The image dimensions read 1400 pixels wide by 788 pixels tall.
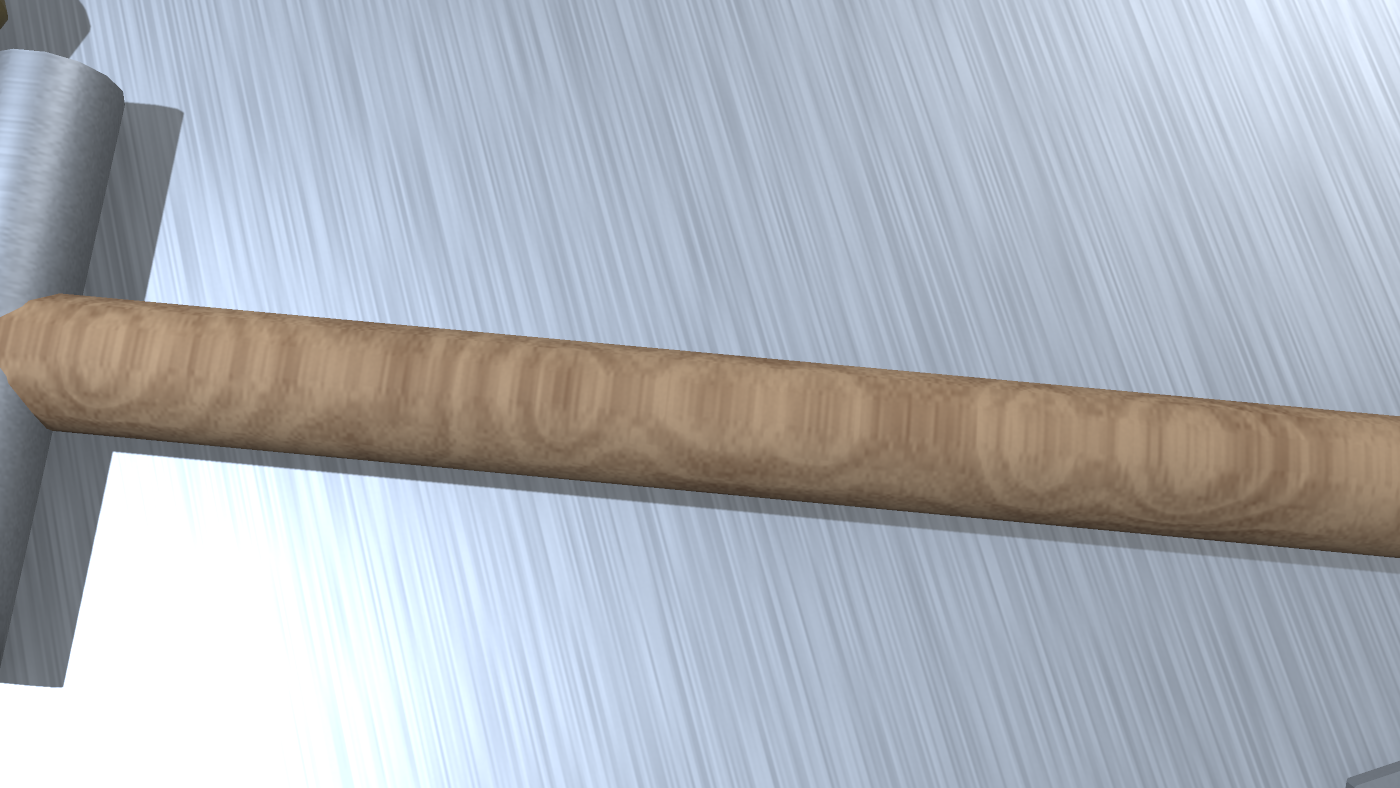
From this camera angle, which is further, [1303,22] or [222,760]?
[1303,22]

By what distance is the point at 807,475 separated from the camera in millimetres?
313

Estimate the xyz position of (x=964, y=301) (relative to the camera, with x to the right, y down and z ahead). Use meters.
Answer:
(0.050, -0.018, 0.345)

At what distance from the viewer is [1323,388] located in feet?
1.112

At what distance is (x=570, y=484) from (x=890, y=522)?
0.193 feet

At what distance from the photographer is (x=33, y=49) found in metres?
0.363

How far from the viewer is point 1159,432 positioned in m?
0.310

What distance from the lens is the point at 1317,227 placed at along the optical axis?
0.349 metres

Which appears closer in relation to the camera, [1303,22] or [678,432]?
[678,432]

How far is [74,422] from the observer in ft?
1.053

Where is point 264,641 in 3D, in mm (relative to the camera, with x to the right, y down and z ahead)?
(-78, 44, 325)

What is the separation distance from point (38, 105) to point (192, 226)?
0.119 ft

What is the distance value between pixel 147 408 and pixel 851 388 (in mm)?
122

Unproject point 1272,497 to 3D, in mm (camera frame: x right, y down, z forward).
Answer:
(97, 18, 308)

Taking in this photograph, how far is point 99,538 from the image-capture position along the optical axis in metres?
0.331

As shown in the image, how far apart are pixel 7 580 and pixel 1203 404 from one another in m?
0.209

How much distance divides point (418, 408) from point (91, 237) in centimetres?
7.5

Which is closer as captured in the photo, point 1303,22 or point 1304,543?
point 1304,543

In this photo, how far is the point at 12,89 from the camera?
0.331 m

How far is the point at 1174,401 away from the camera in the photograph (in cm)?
31.6

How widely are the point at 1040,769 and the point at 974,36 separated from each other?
0.144 m
